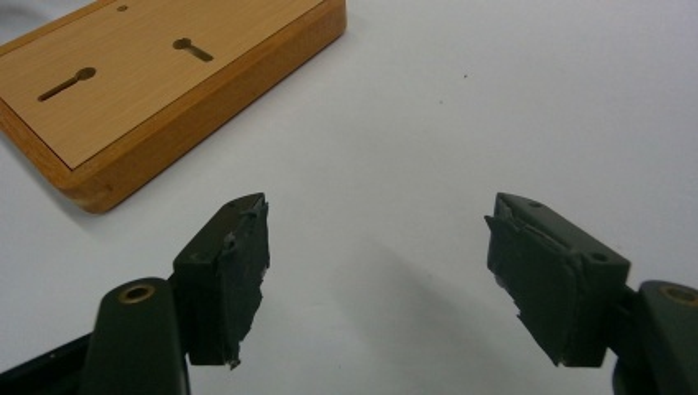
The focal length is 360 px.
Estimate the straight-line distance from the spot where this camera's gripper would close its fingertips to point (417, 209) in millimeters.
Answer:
41

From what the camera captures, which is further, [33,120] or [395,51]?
[395,51]

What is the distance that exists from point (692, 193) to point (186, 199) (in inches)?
8.42

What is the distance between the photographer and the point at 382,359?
0.390 ft

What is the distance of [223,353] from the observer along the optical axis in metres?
0.071

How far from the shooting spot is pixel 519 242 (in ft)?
0.267

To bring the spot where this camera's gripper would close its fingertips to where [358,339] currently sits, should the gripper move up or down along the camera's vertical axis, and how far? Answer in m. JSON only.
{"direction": "down", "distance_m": 0.043}

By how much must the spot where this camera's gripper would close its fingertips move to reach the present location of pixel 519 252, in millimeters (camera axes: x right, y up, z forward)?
(30, -6, -30)

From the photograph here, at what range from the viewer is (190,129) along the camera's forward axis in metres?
0.164

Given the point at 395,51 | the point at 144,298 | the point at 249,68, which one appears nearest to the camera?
the point at 144,298

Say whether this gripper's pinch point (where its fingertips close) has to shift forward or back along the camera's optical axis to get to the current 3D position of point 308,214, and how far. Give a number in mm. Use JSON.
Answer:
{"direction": "forward", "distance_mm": 38}

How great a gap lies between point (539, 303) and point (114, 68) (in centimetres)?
20.3

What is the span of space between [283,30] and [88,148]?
107mm

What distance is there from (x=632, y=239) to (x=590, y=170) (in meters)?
0.034

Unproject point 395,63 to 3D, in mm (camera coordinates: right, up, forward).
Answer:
(27, 75, 200)

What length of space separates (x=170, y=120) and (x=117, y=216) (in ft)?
0.156

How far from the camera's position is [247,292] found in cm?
8.0

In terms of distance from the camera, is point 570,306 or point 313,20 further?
point 313,20

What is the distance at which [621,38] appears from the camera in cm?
20.5

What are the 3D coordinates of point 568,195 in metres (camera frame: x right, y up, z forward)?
(0.093, 0.001, 0.150)

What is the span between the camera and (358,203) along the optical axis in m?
0.152

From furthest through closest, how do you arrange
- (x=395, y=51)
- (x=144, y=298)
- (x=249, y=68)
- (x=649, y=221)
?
(x=395, y=51)
(x=249, y=68)
(x=649, y=221)
(x=144, y=298)

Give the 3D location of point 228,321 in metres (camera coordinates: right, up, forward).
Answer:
(-0.023, -0.024, 0.070)

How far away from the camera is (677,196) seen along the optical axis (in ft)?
0.482

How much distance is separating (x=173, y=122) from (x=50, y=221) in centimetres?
6.9

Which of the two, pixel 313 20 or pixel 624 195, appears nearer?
pixel 624 195

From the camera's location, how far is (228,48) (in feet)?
0.587
